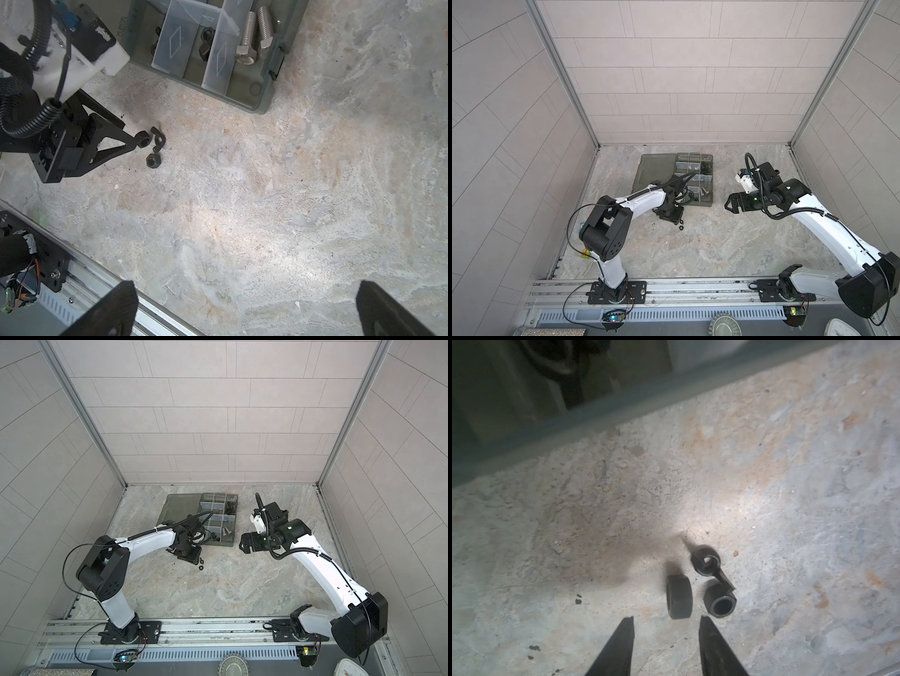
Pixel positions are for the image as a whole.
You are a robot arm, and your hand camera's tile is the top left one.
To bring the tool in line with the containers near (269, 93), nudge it right.
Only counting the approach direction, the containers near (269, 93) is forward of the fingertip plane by 19.0 centimeters.
